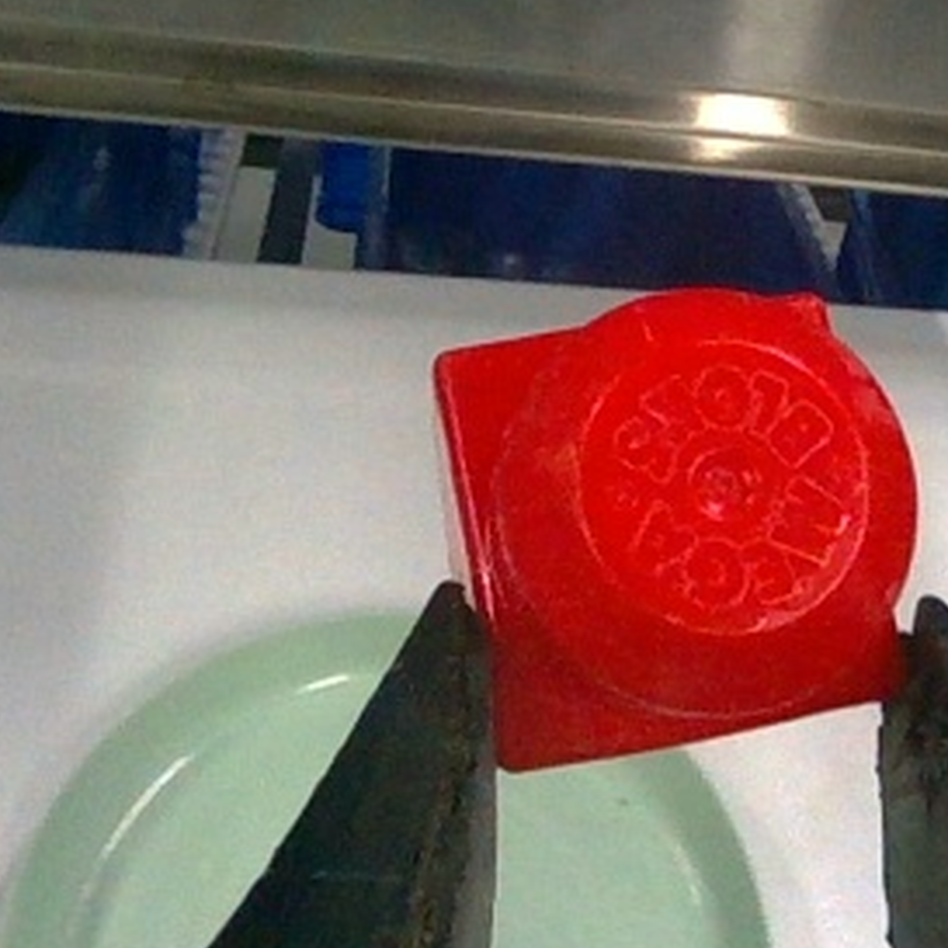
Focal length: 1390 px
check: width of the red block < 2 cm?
No
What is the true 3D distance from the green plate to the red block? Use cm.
Close to 29.7 cm.
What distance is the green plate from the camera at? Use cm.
Estimated at 35.1 cm.
